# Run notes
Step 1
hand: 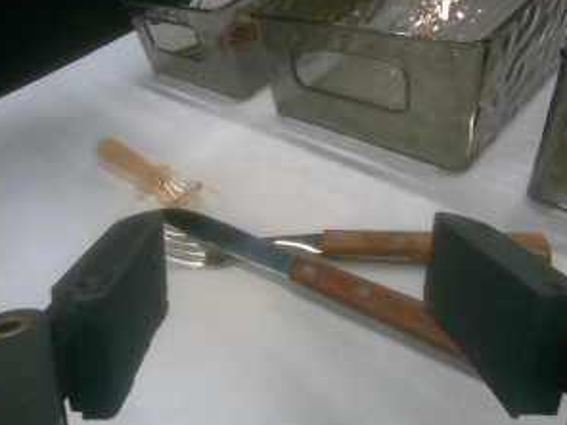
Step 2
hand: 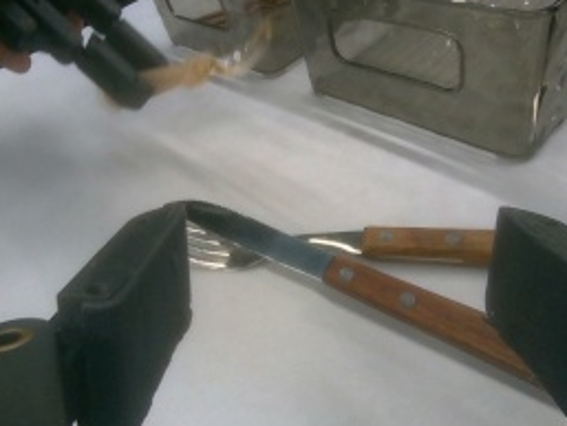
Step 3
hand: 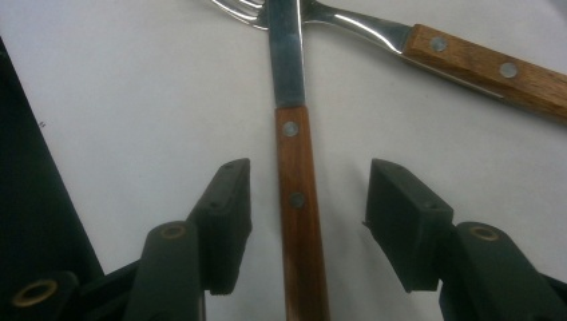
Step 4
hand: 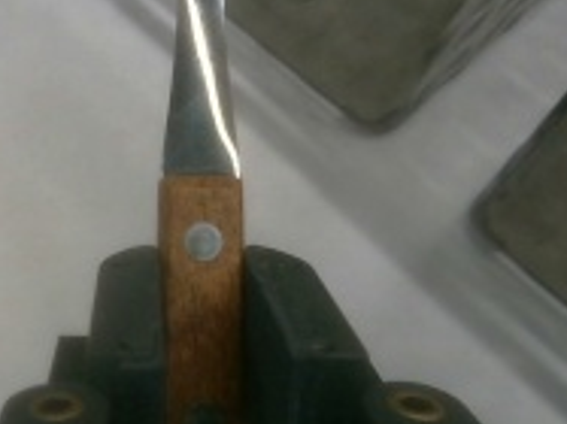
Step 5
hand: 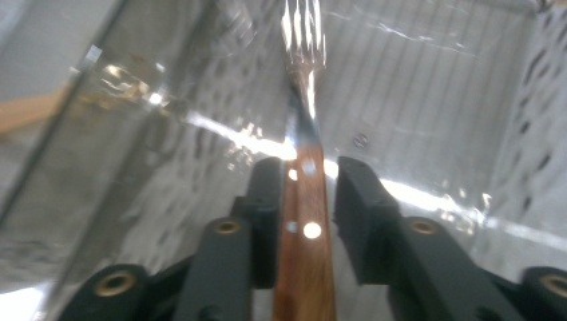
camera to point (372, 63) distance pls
178mm
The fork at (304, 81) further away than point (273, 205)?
Yes
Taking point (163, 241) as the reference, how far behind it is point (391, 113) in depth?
28mm
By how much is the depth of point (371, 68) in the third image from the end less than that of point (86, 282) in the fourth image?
56mm
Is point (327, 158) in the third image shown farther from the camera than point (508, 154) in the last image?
No
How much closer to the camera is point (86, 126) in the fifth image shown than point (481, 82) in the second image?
98mm
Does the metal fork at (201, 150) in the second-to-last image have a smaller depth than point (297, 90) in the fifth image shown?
Yes
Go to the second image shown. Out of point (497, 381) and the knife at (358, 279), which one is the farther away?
The knife at (358, 279)
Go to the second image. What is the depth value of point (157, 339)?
80mm
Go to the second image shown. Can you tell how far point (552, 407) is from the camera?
153mm
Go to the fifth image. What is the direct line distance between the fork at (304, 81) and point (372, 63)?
44mm
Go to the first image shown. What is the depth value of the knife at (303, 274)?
196mm
